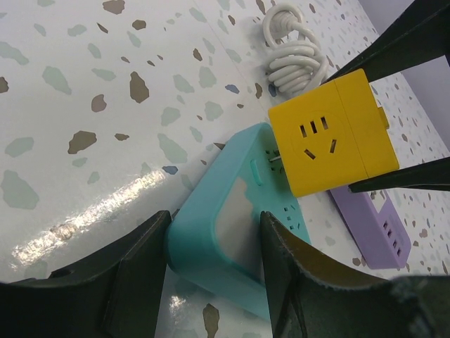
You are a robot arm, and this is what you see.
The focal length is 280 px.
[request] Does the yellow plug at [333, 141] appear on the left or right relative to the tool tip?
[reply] right
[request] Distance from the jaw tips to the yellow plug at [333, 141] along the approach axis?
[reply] 3.2 cm
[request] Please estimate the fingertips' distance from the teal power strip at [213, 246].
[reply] 3.5 cm
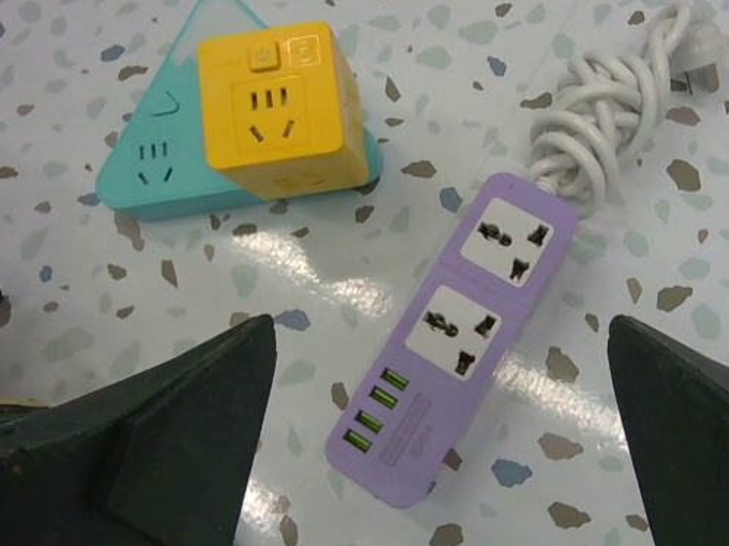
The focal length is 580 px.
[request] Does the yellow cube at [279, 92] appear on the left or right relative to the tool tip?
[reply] left
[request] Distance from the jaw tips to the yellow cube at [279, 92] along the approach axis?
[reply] 12.5 cm
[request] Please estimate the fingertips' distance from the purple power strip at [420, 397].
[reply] 11.2 cm
